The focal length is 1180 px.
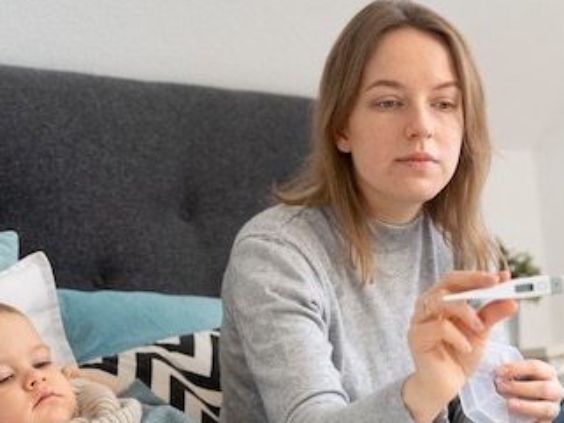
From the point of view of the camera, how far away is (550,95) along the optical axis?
3144mm

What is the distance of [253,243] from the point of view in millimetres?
1523

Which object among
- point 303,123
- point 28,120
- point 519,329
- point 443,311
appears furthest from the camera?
point 519,329

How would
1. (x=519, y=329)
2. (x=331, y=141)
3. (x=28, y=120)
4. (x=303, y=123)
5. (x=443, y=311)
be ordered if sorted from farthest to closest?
(x=519, y=329)
(x=303, y=123)
(x=28, y=120)
(x=331, y=141)
(x=443, y=311)

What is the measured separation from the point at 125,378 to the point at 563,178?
5.93ft

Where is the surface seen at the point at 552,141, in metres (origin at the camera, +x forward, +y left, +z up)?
(3.22, -0.74, 0.19)

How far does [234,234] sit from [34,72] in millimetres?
472

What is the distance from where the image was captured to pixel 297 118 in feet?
7.87

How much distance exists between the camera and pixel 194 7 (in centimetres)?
233

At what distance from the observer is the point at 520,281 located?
112cm

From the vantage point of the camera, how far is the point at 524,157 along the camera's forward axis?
325 centimetres

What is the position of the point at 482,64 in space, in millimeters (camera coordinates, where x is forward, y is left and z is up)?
(2940, -499, 368)

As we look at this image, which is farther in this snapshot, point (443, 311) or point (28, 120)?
point (28, 120)

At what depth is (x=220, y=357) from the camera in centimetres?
164

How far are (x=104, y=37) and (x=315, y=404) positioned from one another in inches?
44.4

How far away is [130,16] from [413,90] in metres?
0.83

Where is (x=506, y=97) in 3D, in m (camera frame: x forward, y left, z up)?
(3.05, -0.58, 0.30)

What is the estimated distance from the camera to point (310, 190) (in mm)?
1649

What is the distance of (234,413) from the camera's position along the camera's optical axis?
159cm

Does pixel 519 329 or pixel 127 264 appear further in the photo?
pixel 519 329

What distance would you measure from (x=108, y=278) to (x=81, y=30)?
1.54 ft

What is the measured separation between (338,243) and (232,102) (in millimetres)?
783

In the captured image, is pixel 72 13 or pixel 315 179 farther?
pixel 72 13
